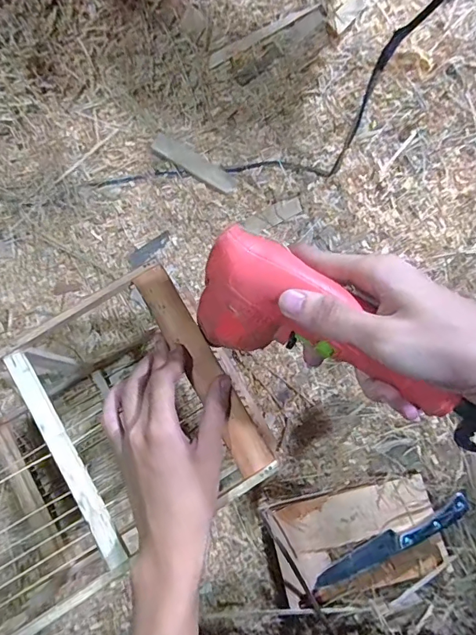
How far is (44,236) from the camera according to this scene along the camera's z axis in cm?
64.4

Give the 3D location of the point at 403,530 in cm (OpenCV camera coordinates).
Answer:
(19.7, 25.4, 53.4)

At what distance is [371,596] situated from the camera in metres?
0.53

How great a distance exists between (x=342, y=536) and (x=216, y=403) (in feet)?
0.97

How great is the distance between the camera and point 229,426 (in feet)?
1.22

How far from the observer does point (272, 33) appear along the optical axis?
26.70 inches

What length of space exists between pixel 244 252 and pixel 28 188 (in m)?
0.50

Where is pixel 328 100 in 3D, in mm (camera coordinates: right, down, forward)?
(132, -316, 652)

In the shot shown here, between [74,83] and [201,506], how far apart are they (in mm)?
632

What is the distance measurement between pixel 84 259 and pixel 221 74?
35.2 centimetres

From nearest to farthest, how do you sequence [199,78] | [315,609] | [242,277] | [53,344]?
[242,277] < [315,609] < [53,344] < [199,78]

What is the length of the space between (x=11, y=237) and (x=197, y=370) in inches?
16.70

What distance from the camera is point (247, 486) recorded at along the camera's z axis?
1.187 feet

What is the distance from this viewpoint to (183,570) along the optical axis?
30.2cm

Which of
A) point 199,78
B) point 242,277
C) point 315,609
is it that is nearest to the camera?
point 242,277

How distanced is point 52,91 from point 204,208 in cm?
28.5

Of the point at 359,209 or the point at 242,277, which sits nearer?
the point at 242,277

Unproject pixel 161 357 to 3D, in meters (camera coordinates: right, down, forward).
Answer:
(-0.065, 0.034, 0.380)

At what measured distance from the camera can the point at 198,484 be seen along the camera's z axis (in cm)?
32.9

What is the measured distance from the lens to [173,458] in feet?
1.06

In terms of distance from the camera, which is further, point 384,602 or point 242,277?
point 384,602

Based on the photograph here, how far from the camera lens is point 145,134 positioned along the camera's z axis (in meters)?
0.67
